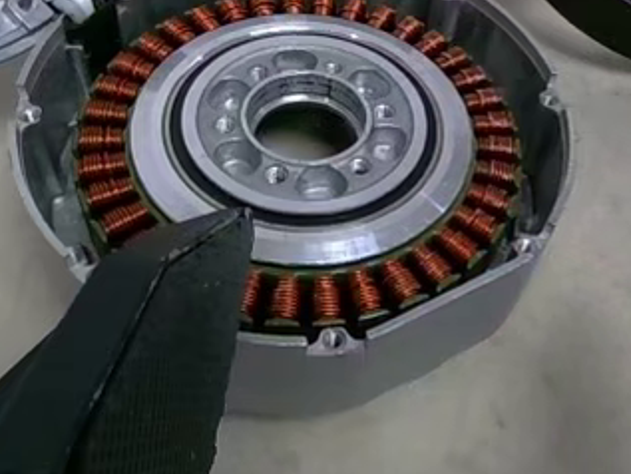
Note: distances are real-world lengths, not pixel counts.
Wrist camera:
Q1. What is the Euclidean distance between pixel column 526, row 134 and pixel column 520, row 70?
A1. 0.014 m.

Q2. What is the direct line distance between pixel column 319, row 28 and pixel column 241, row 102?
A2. 0.023 m.

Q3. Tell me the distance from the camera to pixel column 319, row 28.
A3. 0.154 m.

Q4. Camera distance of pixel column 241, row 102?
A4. 0.145 m.

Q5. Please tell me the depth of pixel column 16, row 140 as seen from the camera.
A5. 0.129 m.

